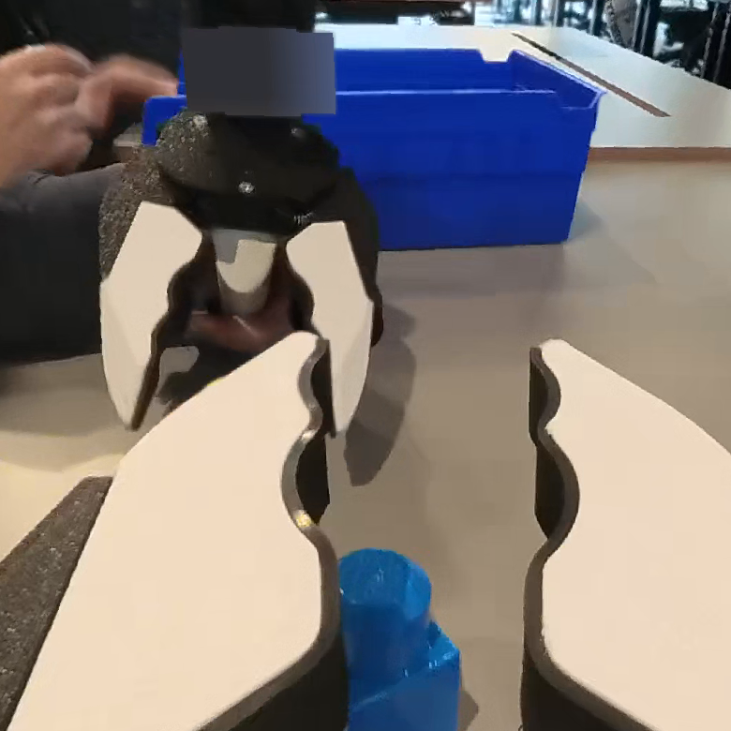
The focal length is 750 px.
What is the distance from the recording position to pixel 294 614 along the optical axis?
0.244ft

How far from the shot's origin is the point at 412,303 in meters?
0.446

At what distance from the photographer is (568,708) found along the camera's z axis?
0.217ft

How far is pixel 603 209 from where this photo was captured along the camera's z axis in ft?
1.963

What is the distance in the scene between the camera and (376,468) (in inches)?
12.04

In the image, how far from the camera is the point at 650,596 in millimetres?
73

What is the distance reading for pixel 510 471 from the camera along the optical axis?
29.8 cm

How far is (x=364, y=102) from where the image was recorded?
0.461 m
